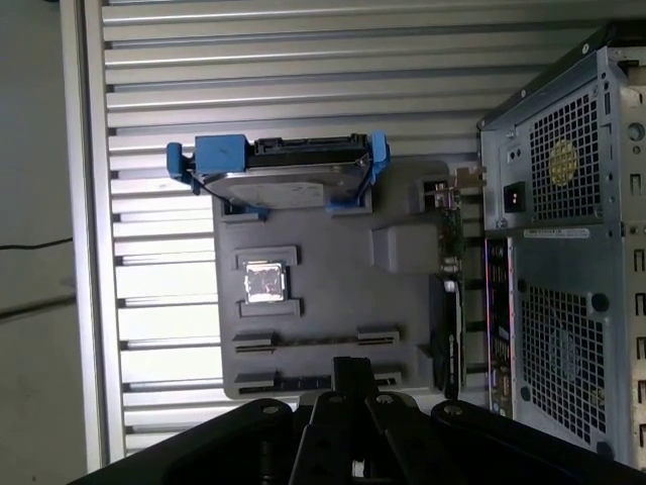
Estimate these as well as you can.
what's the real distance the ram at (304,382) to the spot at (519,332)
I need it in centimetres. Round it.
18

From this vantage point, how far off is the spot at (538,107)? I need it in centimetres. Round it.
29

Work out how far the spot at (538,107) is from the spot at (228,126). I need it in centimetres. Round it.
26

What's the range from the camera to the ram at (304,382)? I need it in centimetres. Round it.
36

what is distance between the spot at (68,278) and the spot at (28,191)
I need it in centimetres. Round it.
28

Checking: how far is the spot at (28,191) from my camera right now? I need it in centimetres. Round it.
117

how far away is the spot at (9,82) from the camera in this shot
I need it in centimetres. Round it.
117

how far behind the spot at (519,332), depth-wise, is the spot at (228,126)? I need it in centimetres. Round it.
6

